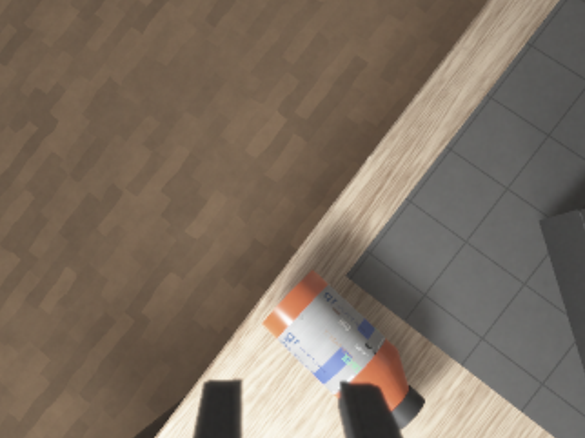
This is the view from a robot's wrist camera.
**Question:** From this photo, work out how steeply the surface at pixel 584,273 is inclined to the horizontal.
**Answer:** 90°.

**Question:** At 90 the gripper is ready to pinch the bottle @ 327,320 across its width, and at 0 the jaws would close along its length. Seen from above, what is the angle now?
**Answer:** 42°.

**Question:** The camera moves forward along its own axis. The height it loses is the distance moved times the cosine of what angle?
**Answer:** 7°.

